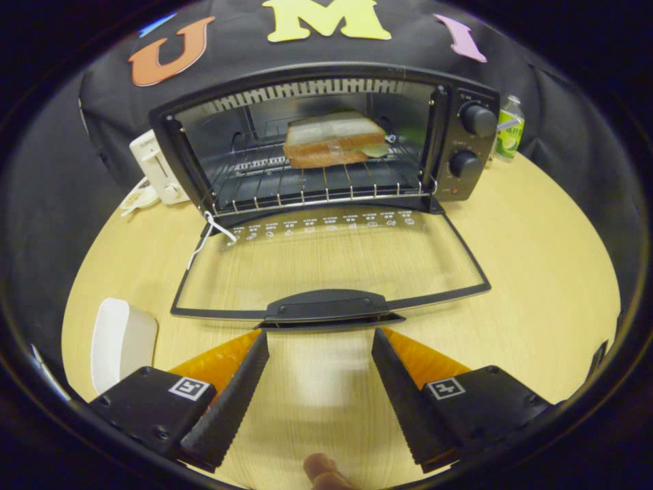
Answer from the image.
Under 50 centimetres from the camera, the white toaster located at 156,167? yes
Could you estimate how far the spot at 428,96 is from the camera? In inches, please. 5.5 inches
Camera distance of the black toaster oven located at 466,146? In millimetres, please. 169 millimetres
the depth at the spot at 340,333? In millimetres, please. 165 millimetres
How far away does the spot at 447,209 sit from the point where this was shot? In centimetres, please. 25.9 centimetres
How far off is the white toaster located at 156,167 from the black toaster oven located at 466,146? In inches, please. 17.0 inches
